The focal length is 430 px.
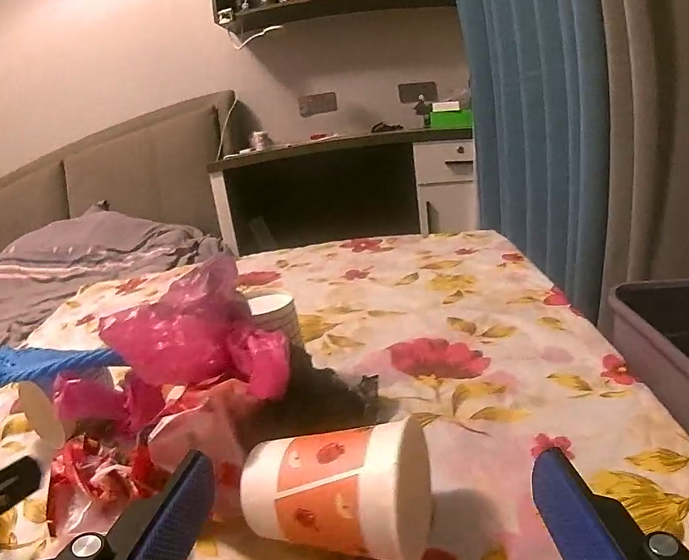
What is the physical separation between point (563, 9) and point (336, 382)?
0.656 meters

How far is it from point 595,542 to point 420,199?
1428mm

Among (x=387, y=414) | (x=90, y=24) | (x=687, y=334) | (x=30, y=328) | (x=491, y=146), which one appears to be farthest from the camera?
(x=90, y=24)

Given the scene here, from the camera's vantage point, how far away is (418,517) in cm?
16.6

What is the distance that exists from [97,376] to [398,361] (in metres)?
0.239

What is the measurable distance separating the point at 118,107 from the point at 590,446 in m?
2.294

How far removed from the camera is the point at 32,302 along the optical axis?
1246 mm

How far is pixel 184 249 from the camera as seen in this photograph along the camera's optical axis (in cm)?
144.9

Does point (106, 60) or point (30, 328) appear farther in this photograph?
point (106, 60)

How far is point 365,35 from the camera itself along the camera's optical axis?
173.8cm

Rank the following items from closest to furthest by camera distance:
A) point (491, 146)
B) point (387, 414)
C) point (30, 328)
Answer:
point (387, 414) < point (30, 328) < point (491, 146)

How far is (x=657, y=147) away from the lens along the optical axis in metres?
0.400

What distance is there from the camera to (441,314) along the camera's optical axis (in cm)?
41.9

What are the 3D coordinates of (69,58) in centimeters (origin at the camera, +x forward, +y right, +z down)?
(173.2, -146.3, -124.3)

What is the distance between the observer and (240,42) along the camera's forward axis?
5.642ft

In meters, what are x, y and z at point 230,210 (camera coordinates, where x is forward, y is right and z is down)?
(1.502, -0.407, -0.254)

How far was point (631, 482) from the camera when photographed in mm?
184

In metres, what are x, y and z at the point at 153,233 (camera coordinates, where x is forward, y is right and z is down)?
(1.608, -0.762, -0.206)

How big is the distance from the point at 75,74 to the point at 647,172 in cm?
243.7

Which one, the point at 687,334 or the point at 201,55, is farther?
the point at 201,55

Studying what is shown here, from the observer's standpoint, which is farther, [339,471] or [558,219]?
[558,219]

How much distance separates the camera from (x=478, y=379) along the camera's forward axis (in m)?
0.306

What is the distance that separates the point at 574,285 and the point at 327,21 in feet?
5.494
